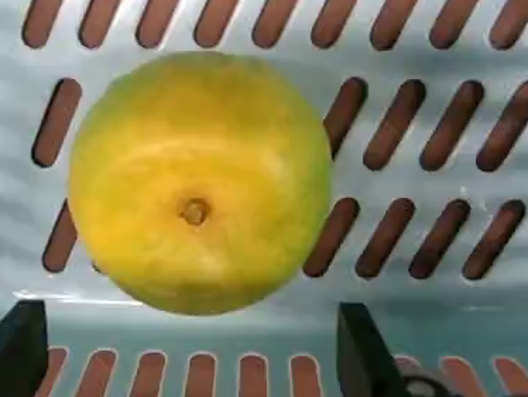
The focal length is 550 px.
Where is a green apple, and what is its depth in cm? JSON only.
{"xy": [201, 182], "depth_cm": 14.6}
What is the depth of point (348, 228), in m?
0.22
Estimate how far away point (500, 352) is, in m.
0.21
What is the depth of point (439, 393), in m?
0.10
